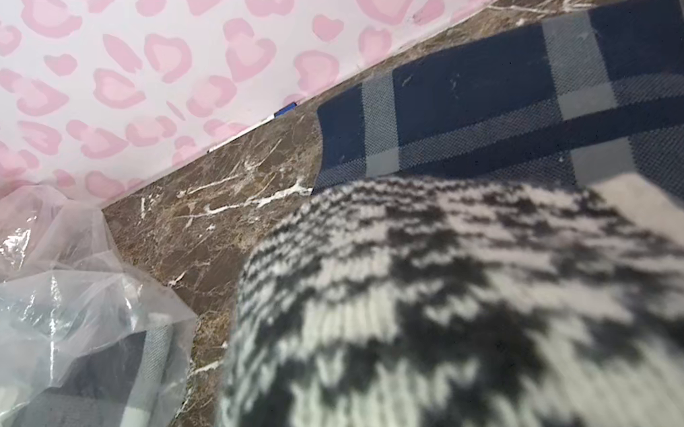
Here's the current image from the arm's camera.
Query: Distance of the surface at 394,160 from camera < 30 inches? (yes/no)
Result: Yes
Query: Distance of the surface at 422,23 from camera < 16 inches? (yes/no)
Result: No
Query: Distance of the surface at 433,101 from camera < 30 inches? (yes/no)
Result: Yes
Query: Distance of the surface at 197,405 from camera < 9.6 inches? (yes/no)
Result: No
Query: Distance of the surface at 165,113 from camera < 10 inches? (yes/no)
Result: No
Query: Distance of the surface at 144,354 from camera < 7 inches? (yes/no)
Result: No
